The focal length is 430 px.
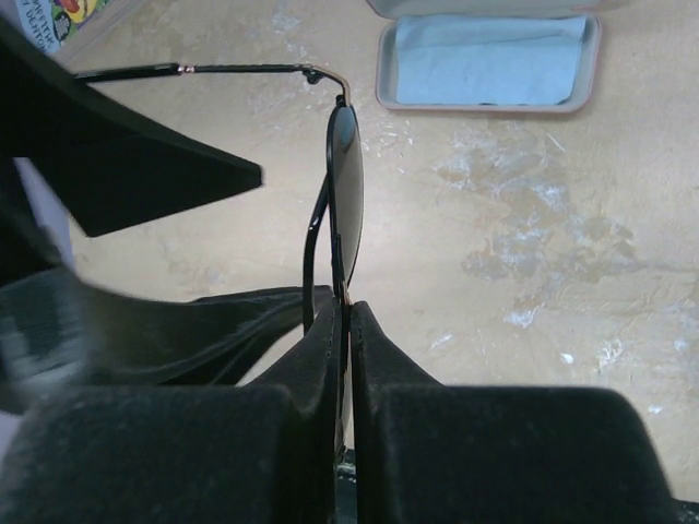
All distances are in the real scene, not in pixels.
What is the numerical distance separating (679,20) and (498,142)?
0.445 ft

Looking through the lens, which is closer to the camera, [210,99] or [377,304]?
[377,304]

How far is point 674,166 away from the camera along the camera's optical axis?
29.8 cm

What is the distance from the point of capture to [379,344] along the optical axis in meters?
0.103

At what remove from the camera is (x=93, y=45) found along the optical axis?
491 millimetres

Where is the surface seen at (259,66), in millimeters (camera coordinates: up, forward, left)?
(196, 414, 94)

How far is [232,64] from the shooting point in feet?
1.396

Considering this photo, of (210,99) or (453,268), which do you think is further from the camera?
(210,99)

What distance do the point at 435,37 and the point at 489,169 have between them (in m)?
0.112

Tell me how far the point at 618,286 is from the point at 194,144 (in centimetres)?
31.0

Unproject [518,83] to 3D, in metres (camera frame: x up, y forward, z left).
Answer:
(0.141, 0.325, -0.123)

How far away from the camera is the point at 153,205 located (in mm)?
176

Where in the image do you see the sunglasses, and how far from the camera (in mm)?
(347, 164), 144 mm

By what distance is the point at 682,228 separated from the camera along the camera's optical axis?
0.301 m

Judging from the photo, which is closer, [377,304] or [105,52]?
[377,304]

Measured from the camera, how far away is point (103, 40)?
1.598 feet

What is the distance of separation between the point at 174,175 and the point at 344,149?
0.072 meters

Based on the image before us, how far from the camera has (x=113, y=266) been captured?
0.530 metres
